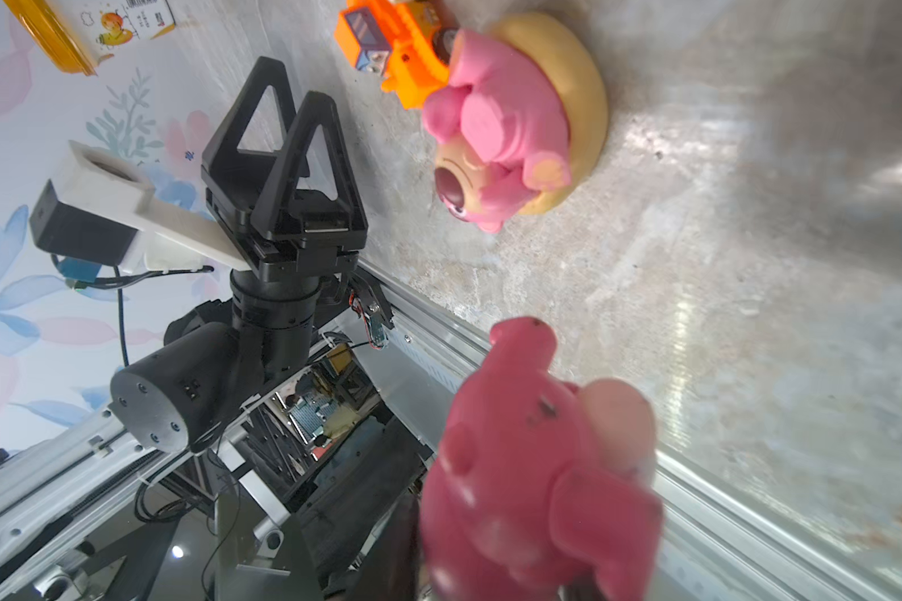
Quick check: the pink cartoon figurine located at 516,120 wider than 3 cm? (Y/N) Y
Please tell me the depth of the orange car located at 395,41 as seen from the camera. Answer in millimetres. approximately 130 mm
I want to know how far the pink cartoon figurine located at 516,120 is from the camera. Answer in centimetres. approximately 10.3 cm
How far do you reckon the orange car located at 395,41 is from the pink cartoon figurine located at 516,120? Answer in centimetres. approximately 6.0 cm
